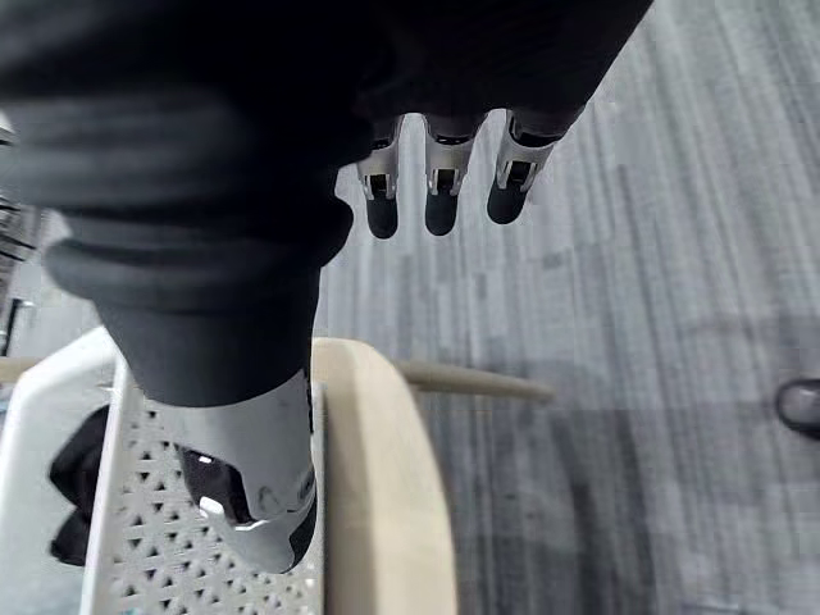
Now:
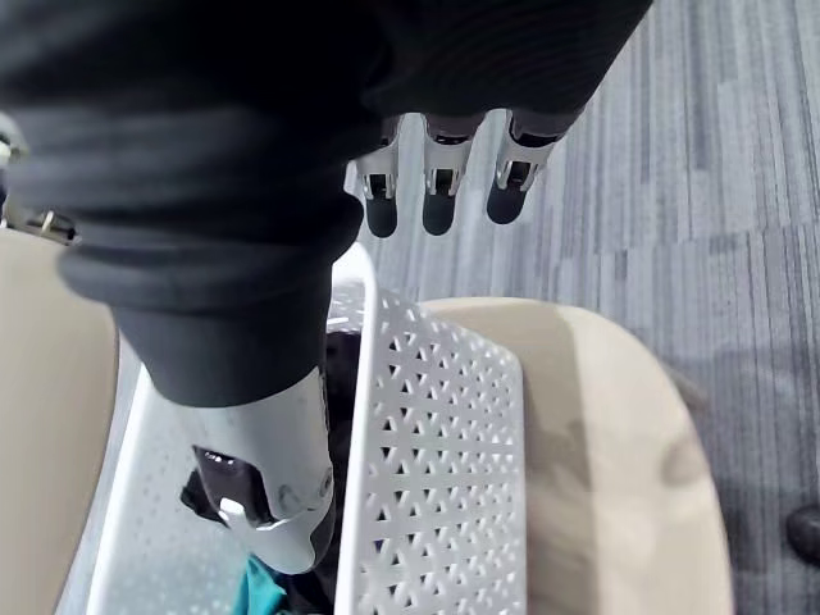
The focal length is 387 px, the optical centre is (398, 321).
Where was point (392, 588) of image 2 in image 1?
[156, 568]
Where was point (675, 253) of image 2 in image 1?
[519, 272]
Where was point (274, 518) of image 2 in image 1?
on the gripper
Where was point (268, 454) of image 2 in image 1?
on the gripper
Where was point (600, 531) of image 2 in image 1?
[369, 508]
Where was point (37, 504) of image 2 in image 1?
out of view
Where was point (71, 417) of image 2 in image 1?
out of view
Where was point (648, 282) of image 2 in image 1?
[503, 298]
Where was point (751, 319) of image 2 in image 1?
[576, 321]
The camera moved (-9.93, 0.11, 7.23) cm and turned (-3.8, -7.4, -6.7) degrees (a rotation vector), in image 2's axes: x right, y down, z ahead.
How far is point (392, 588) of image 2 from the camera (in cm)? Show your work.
Match in image 1: (156, 568)
Lens distortion: small
With the camera's turn undone = (156, 568) rotated by (3.8, 7.4, 6.7) degrees = (205, 494)
Parallax in x = 205 - 392 = -187 px
Pixels from centre = 205 - 398 = -193 px
Depth = (focal length · move right - pixels from centre · move ahead) / parallax = (387 · (-9.93) - (-193) · 7.23) / (-187) = (-3842.91 - (-1395.39)) / (-187) = -2447.52 / (-187) = 13.1 cm
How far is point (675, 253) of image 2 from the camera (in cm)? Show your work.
Match in image 1: (519, 272)
Lens distortion: small
With the camera's turn undone = (519, 272) rotated by (3.8, 7.4, 6.7) degrees = (585, 261)
Parallax in x = 585 - 675 = -90 px
Pixels from centre = 585 - 398 = 187 px
Depth = (focal length · move right - pixels from centre · move ahead) / parallax = (387 · (-9.93) - 187 · 7.23) / (-90) = (-3842.91 - 1352.01) / (-90) = -5194.92 / (-90) = 57.7 cm
